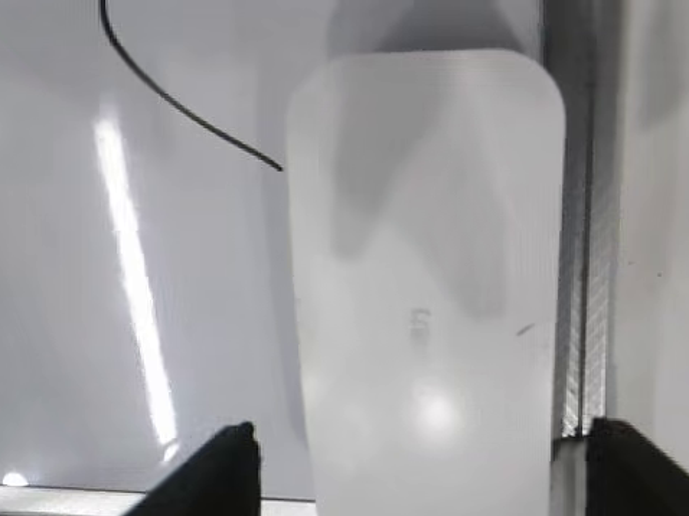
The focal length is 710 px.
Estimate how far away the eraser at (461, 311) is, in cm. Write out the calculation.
Physical span: about 6.3 cm
Edges: (297, 311), (555, 311)
Apparent span = 555 - 297 = 258 px
Distance from the camera = focal length * physical span / apparent span = 710 * 6.3 / 258 = 17.3 cm
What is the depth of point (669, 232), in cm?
18.8
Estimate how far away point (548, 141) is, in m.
0.156
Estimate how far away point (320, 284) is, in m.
0.173
